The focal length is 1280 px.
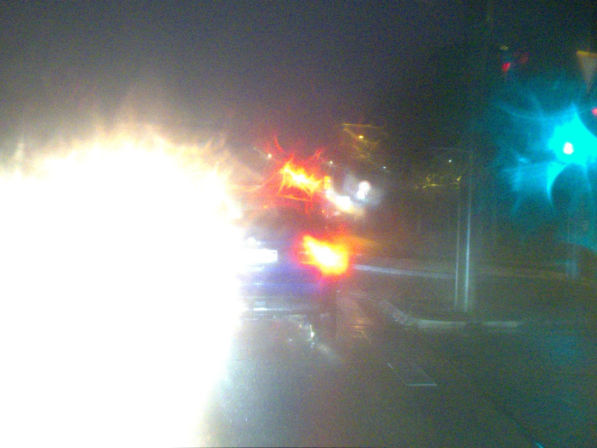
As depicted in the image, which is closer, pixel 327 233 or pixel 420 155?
pixel 327 233

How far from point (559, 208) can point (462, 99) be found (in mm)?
32056

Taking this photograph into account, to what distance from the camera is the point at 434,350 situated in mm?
12912

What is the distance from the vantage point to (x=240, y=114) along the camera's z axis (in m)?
12.2

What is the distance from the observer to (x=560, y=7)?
968 inches

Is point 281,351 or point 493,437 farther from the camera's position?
point 281,351

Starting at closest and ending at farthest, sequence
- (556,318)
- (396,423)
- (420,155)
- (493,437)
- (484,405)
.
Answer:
(493,437), (396,423), (484,405), (556,318), (420,155)

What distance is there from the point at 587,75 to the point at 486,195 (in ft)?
29.0

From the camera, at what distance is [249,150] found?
12378mm

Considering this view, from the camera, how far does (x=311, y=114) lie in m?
12.3

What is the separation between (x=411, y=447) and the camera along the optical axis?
802 cm

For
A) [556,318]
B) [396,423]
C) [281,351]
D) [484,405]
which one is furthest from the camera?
[556,318]

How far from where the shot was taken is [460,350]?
42.5ft

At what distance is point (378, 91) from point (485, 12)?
4895 centimetres

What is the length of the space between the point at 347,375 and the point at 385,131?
5392cm

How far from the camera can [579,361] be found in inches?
485

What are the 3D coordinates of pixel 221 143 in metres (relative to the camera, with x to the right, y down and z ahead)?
(-0.74, -0.77, 12.25)

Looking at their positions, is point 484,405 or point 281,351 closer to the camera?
point 484,405

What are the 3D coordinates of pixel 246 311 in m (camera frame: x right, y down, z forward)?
(-0.50, 0.84, 12.34)

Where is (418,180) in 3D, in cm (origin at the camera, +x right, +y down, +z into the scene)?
(613, -222, 6557)

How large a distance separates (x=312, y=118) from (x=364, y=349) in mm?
2303

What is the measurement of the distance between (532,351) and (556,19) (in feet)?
42.4

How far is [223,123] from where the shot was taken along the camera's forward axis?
40.5 ft
